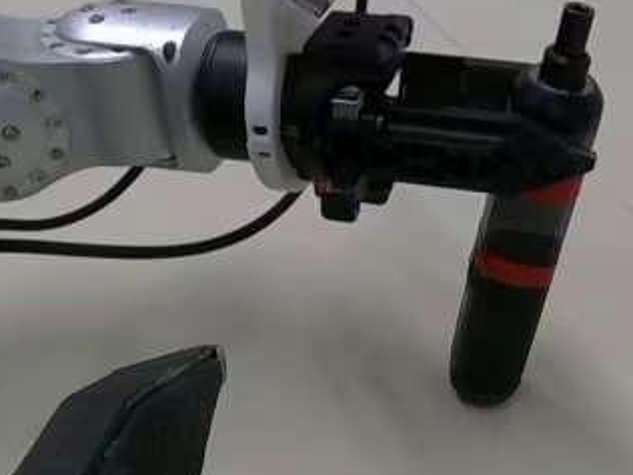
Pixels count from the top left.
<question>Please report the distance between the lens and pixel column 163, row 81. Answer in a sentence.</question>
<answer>It's roughly 29.2 cm from the lens.</answer>
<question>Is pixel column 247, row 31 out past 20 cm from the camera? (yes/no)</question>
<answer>yes</answer>
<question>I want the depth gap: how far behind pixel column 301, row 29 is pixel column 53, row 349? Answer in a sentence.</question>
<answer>Depth difference is 7.8 cm.</answer>
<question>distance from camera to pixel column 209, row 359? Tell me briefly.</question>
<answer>Depth: 10.0 cm.</answer>
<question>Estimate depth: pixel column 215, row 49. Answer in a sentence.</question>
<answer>It's about 29.7 cm away.</answer>
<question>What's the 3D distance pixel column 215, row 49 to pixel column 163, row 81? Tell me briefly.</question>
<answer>Approximately 2.2 cm.</answer>
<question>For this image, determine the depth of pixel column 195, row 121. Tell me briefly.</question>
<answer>Depth: 30.1 cm.</answer>
